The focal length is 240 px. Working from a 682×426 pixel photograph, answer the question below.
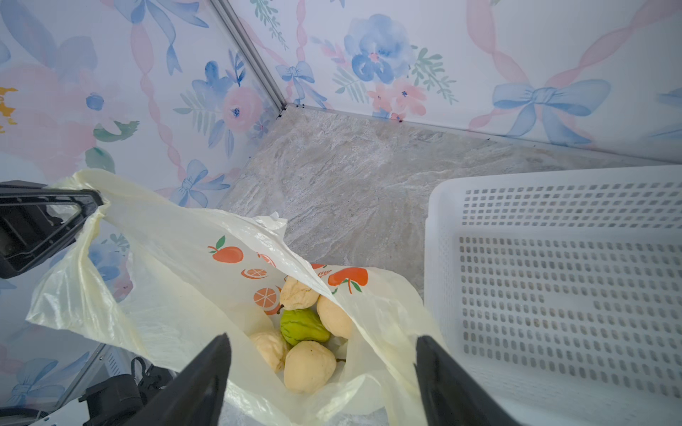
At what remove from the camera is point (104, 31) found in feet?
1.527

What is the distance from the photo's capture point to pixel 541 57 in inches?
14.20

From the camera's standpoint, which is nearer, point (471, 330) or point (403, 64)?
point (471, 330)

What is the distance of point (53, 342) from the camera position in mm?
556

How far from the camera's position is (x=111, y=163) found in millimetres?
536

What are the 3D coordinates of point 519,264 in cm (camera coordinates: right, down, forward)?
(30.5, 7.6, 37.6)

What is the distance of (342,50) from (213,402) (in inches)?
24.12

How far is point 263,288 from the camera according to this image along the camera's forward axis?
15.36 inches

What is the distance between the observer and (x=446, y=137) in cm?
52.4

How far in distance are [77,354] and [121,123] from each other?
1.816 ft

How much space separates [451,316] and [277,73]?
2.392ft

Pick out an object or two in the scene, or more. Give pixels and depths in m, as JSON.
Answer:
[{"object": "white perforated basket", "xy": [554, 294], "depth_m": 0.339}]

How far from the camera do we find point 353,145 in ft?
2.007

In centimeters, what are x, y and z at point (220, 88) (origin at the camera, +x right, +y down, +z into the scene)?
(-29.8, -32.9, 67.5)

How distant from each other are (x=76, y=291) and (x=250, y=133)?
2.233ft

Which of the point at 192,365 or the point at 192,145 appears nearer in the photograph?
the point at 192,365

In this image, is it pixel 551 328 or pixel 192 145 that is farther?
pixel 192 145

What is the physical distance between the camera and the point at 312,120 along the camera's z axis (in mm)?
715
